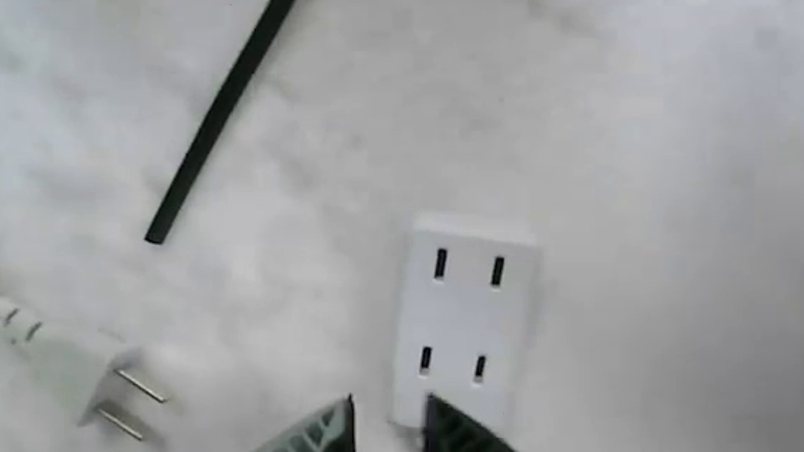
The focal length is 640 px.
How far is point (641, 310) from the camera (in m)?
0.149
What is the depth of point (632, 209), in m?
0.144
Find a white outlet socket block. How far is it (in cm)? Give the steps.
Pixel: (470, 280)
Endpoints: (399, 317), (529, 332)
Size in pixels = √((529 − 399)² + (332 − 317)²) = 131 px
Real size ≈ 3.1 cm
Depth = focal length × real size ÷ size in pixels = 640 × 3.1 ÷ 131 = 15.1 cm
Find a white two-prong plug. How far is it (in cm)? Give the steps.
Pixel: (83, 366)
Endpoints: (47, 389), (105, 334)
Size in pixels = √((105 − 47)² + (389 − 334)²) = 80 px
Real size ≈ 2.2 cm
Depth = focal length × real size ÷ size in pixels = 640 × 2.2 ÷ 80 = 17.6 cm
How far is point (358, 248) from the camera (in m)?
0.154
